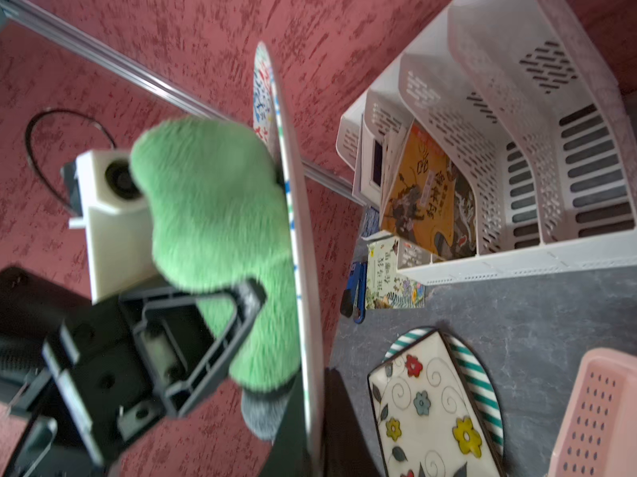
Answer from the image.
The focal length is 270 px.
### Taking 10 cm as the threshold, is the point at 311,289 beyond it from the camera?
no

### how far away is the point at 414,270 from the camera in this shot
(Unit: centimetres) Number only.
50.3

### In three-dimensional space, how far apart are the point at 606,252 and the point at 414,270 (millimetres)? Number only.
246

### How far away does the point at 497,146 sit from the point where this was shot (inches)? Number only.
20.4

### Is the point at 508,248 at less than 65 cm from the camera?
yes

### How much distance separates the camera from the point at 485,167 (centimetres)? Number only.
47.5

